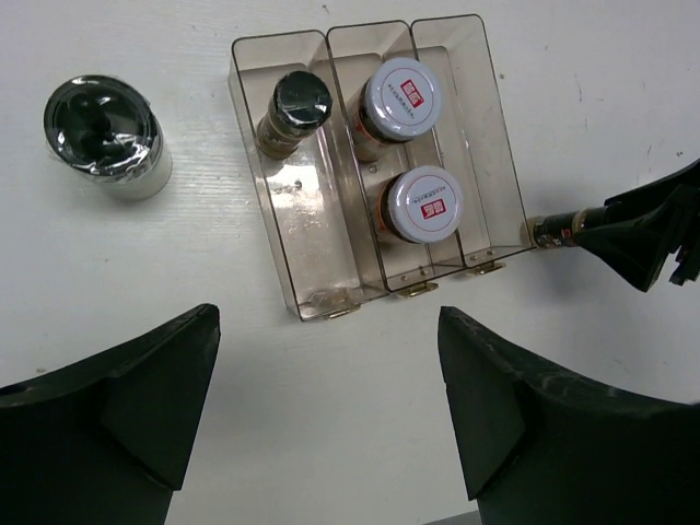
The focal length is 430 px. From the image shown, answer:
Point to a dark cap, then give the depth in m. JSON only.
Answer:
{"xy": [105, 138], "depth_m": 0.258}

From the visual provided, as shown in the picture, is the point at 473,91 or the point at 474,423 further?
the point at 473,91

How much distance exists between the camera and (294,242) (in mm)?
406

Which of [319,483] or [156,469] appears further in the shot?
[319,483]

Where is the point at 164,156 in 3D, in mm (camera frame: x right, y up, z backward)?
(-133, 82, -321)

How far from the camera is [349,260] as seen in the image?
1.390 feet

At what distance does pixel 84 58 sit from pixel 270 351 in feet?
0.968

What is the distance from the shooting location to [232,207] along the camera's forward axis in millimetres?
389

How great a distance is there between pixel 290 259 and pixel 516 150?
0.285m

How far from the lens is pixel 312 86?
0.298 m

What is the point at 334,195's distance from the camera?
1.366ft

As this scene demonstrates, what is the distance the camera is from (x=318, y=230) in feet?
1.355

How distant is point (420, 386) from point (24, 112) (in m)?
0.432

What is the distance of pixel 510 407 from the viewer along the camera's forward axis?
0.084 m

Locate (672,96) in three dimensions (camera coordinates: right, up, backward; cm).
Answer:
(42.8, 22.0, -55.0)

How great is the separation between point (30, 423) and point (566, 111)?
57.5cm

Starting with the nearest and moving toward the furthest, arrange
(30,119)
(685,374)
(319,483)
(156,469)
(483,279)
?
(156,469)
(30,119)
(319,483)
(483,279)
(685,374)

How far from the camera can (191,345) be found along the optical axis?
123 millimetres
